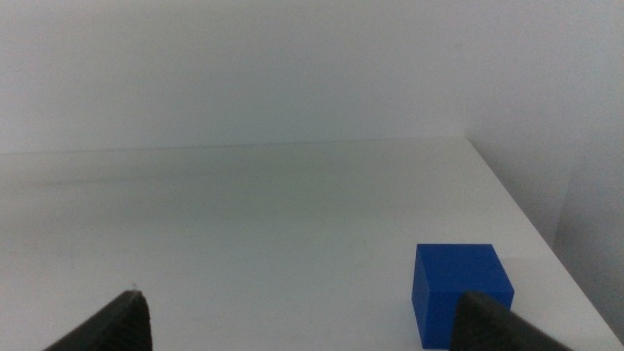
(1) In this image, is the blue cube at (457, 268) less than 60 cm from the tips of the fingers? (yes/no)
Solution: yes
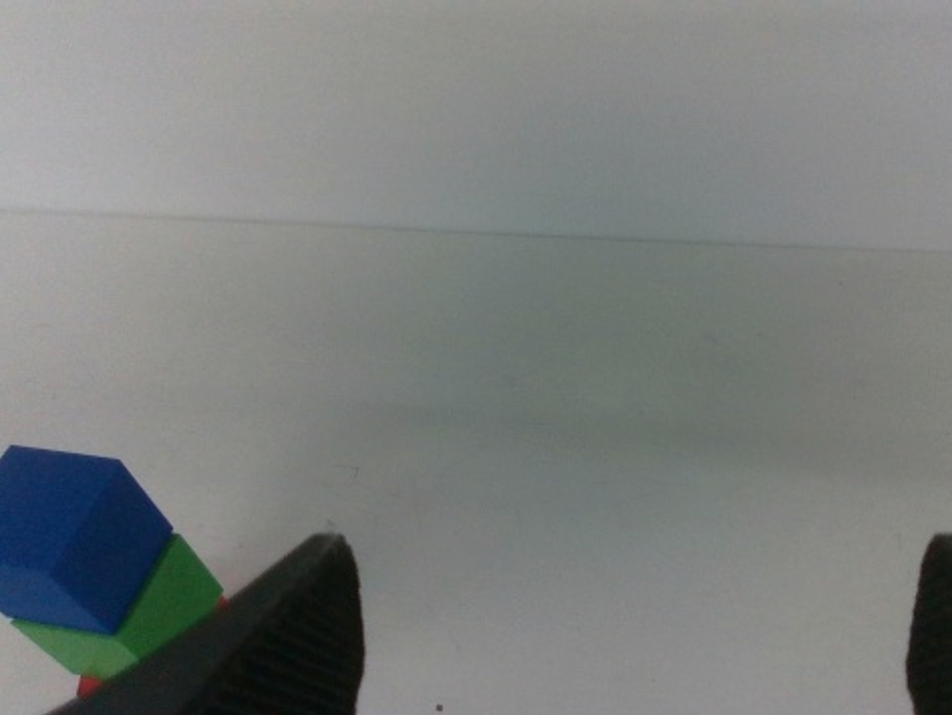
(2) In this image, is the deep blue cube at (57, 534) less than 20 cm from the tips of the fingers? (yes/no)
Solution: no
